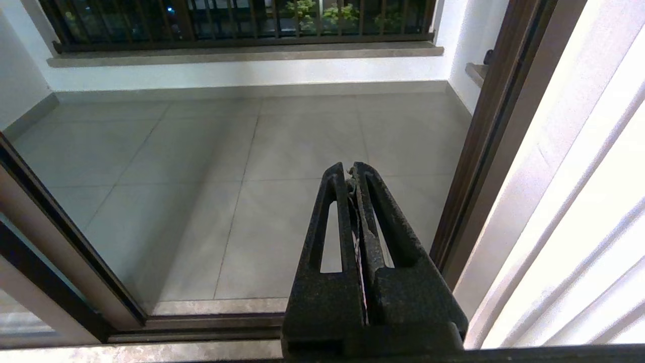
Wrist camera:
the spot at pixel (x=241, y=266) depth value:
1.17m
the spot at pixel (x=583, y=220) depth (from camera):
0.40m
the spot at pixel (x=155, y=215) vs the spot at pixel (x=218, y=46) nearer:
the spot at pixel (x=155, y=215)
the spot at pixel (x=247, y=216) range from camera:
1.34m
